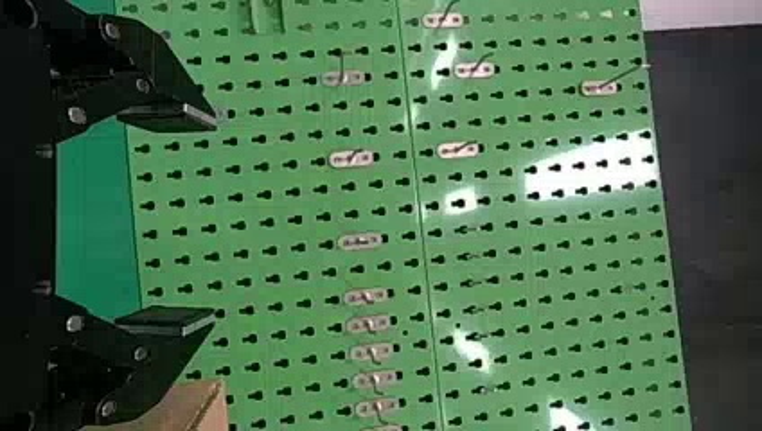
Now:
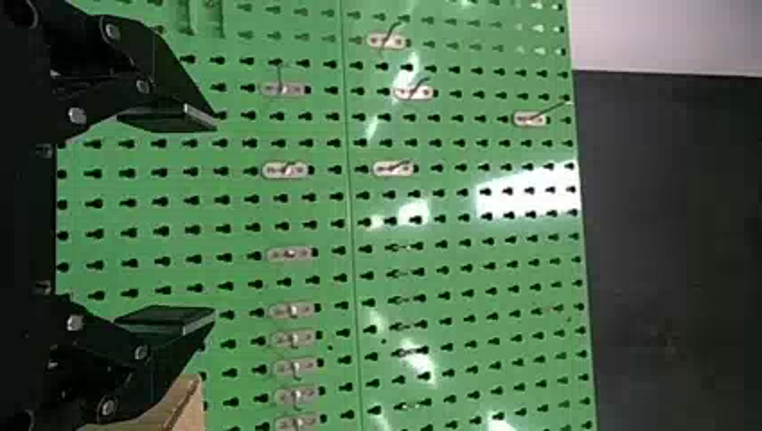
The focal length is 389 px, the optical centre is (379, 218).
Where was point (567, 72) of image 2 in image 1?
[637, 34]
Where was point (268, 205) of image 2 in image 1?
[337, 194]
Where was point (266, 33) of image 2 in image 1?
[325, 24]
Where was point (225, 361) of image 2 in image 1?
[305, 348]
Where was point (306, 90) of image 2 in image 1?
[366, 78]
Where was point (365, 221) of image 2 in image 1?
[433, 205]
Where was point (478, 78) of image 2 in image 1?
[541, 49]
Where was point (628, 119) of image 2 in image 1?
[696, 83]
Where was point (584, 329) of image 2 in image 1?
[671, 307]
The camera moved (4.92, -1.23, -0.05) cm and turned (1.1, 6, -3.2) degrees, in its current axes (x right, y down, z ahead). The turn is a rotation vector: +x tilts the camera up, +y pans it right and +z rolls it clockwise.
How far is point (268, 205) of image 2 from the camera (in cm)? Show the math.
Same point in image 1: (337, 194)
Lens distortion: small
Without the rotation = (337, 194) rotated by (-1.1, -6, 3.2) degrees = (296, 198)
Disparity in x = 296 − 268 = 28 px
Pixels from centre = 296 − 379 = -83 px
Depth = (focal length × move right − pixels from centre × move ahead) ÷ disparity = (389 × 4.92 − (-83) × (-0.05)) ÷ 28 = (1913.88 − 4.15) ÷ 28 = 1909.73 ÷ 28 = 68.2 cm
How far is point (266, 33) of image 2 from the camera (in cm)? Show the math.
Same point in image 1: (325, 24)
Lens distortion: small
Without the rotation = (325, 24) rotated by (-1.1, -6, 3.2) degrees = (294, 26)
Disparity in x = 294 − 266 = 28 px
Pixels from centre = 294 − 379 = -85 px
Depth = (focal length × move right − pixels from centre × move ahead) ÷ disparity = (389 × 4.92 − (-85) × (-0.05)) ÷ 28 = (1913.88 − 4.25) ÷ 28 = 1909.63 ÷ 28 = 68.2 cm
